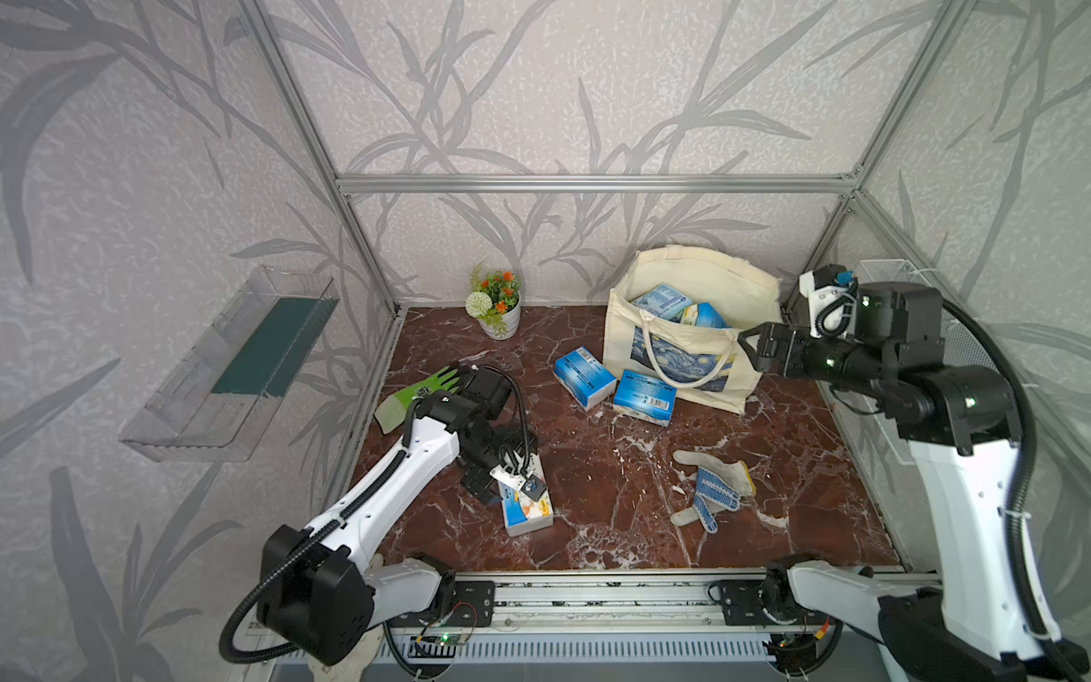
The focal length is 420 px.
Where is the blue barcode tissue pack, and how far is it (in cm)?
(578, 371), 99.3 cm
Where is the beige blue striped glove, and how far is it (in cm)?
(717, 486), 86.0 cm
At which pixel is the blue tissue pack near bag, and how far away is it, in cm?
(649, 398), 94.6 cm
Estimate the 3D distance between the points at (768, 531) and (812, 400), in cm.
36.5
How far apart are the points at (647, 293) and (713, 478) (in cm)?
43.8
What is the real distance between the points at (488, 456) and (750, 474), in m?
0.584
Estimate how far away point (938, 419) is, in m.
0.367
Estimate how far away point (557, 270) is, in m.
1.185
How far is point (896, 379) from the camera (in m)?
0.412
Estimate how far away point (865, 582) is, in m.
0.528
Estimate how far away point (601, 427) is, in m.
0.981
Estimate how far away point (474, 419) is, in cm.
56.4
